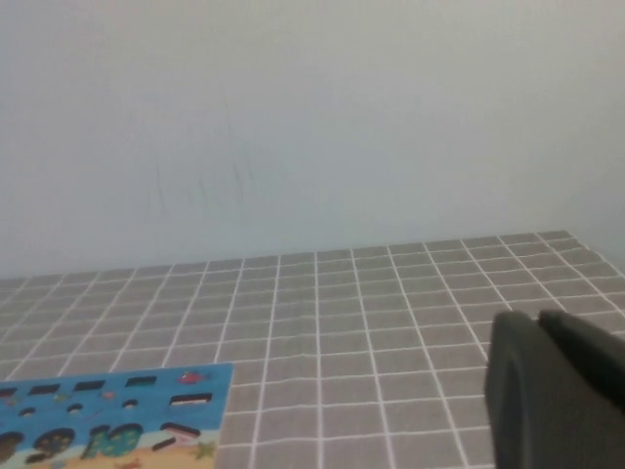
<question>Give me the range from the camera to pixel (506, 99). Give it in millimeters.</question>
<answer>704 mm</answer>
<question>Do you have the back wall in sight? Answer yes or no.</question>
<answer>yes</answer>
